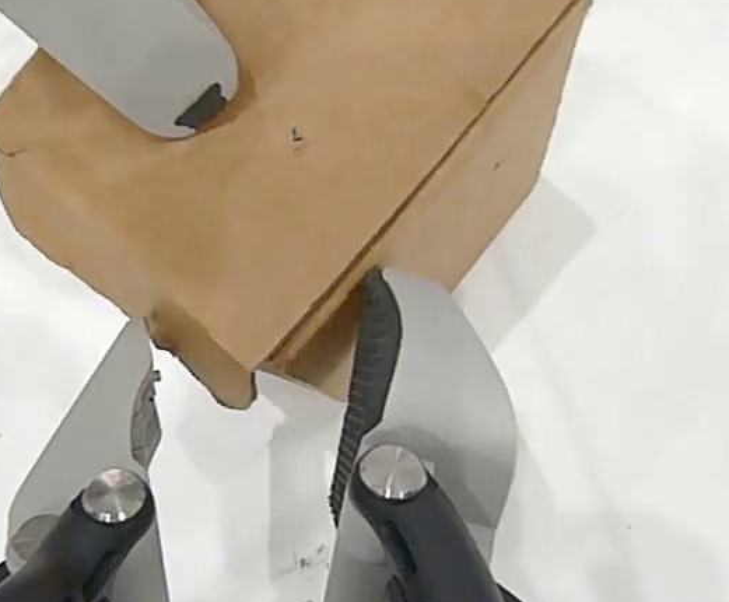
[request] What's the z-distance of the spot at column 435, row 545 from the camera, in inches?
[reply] 3.2 inches
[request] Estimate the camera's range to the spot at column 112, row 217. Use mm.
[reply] 116 millimetres
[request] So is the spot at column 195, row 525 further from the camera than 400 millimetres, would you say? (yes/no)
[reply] No
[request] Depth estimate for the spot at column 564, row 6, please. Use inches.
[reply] 4.3 inches
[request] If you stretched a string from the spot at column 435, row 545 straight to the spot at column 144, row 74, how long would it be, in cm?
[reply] 8.4 centimetres
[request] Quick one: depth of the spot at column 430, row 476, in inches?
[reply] 3.5 inches
